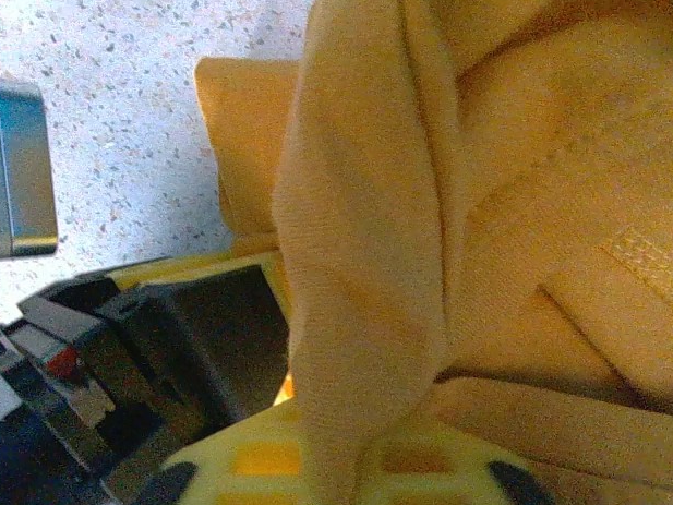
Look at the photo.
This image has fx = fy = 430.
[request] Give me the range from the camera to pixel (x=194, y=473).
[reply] 60 millimeters.
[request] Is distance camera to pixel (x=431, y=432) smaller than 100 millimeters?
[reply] yes
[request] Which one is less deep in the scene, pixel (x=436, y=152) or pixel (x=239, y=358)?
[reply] Should be pixel (x=436, y=152).
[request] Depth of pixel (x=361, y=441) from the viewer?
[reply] 67 millimeters from the camera.
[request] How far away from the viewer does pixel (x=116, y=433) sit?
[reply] Depth: 100 millimeters.
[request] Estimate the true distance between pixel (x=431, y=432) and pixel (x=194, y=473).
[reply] It's about 38 millimeters.
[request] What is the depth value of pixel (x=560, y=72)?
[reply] Roughly 90 millimeters.
